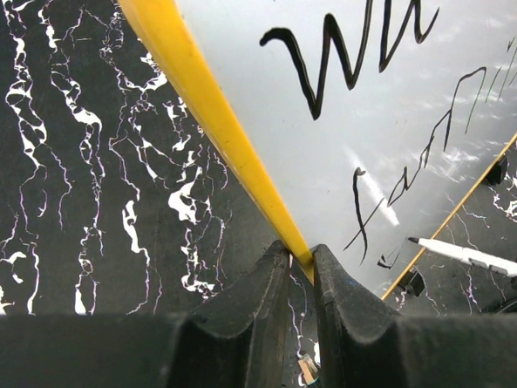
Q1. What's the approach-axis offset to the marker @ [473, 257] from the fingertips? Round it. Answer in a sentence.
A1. Projected onto the approach axis, the distance from the fingertips to the marker @ [473, 257] comes to 2 inches.

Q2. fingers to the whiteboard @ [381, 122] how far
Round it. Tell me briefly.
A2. Distance from the fingertips to the whiteboard: 2 inches.

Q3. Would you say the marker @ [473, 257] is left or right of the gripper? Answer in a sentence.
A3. The marker @ [473, 257] is positioned to the gripper's right.

